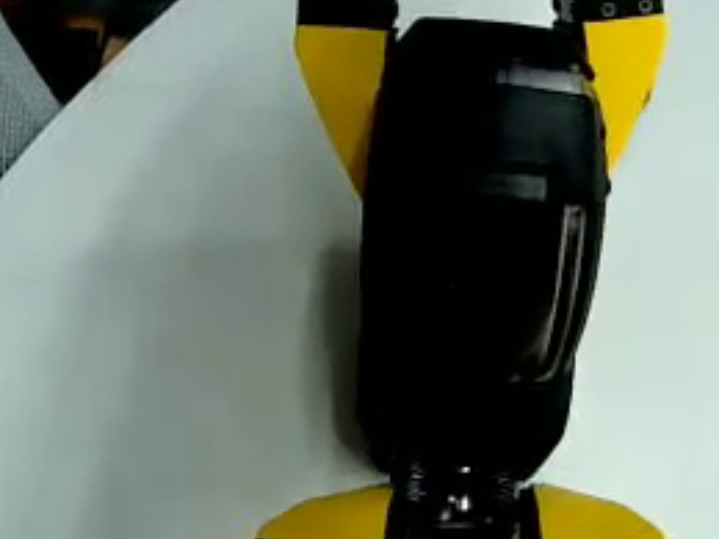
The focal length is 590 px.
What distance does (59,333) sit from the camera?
0.178m

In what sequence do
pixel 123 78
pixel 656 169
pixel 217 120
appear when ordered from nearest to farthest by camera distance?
pixel 656 169 → pixel 217 120 → pixel 123 78

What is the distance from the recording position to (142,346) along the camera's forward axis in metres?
0.174

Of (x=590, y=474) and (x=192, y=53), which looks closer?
(x=590, y=474)

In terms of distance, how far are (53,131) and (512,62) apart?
0.249 meters

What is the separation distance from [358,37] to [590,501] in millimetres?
109

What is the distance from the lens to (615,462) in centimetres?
13.7

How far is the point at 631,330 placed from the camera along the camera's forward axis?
0.543 feet

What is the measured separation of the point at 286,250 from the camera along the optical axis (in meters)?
0.199

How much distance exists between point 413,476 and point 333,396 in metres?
0.039

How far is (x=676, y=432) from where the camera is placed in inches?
5.52

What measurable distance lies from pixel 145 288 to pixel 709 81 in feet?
0.964

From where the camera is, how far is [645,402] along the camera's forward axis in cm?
14.8

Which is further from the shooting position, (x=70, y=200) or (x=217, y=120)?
(x=217, y=120)

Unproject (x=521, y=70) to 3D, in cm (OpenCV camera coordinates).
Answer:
(2.9, -3.6, 9.8)

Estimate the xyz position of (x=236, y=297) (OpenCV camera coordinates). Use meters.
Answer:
(-0.040, 0.009, 0.187)

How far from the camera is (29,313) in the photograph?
0.184 metres

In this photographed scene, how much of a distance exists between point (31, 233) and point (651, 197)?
24.7 centimetres

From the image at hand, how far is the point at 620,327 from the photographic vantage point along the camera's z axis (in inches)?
6.55

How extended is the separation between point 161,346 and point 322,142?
0.113m

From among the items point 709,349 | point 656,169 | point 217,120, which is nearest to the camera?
point 709,349

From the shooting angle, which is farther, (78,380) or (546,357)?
(78,380)

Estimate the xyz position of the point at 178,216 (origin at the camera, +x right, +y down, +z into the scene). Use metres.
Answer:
(-0.069, -0.018, 0.215)
